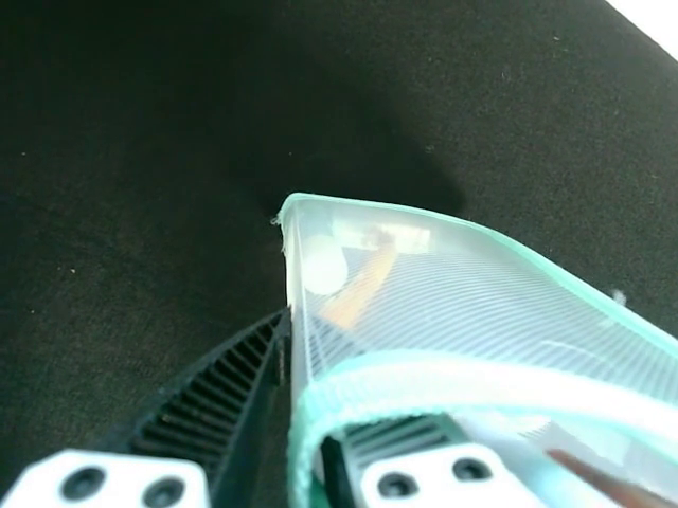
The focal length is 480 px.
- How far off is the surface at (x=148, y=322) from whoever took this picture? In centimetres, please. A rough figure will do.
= 23
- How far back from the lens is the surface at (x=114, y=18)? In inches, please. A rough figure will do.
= 8
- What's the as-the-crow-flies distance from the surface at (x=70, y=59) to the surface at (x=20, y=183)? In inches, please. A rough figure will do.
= 2
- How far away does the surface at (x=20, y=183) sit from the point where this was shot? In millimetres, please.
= 211
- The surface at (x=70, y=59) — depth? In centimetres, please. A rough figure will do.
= 20
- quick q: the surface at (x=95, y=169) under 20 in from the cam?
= Yes.
